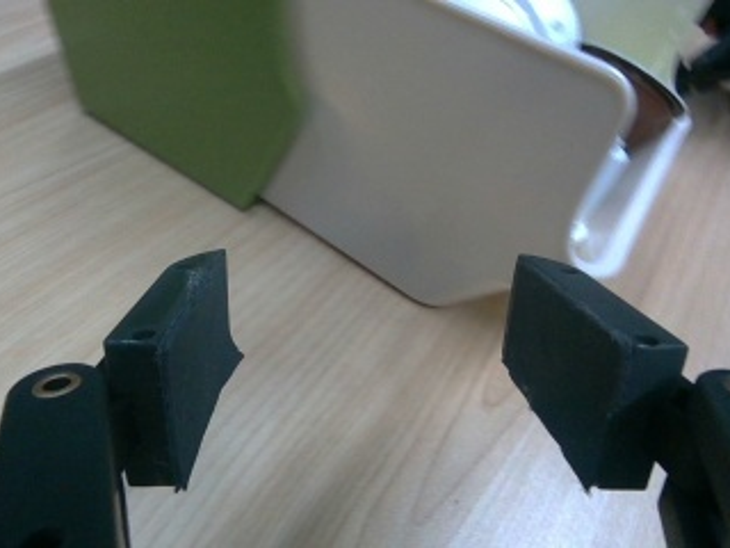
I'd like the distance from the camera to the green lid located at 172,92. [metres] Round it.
0.20 m.
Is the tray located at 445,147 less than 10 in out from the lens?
Yes.
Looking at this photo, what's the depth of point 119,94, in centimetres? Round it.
22 cm.
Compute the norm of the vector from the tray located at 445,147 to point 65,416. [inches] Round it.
5 in.
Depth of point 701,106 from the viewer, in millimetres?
345 mm.
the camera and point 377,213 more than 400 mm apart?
No.
